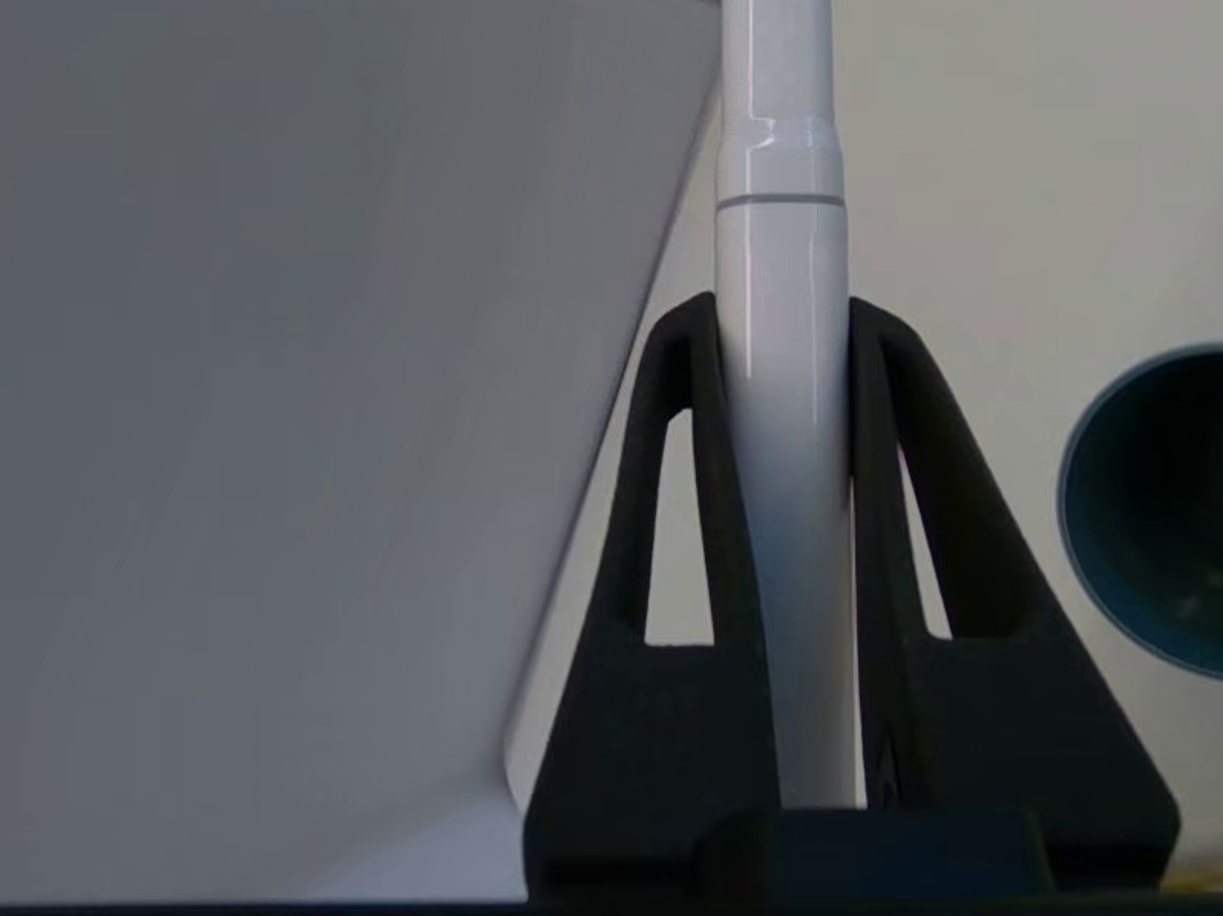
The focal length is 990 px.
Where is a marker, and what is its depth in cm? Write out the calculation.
Pixel: (779, 170)
Opposite edges: (722, 361), (844, 359)
Apparent size = √((844 - 722)² + (361 - 359)²) = 122 px
True size ≈ 1.4 cm
Distance from the camera = focal length × true size / apparent size = 990 × 1.4 / 122 = 11.4 cm
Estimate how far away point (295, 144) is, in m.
0.315
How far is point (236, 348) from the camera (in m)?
0.330
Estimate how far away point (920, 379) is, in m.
0.108
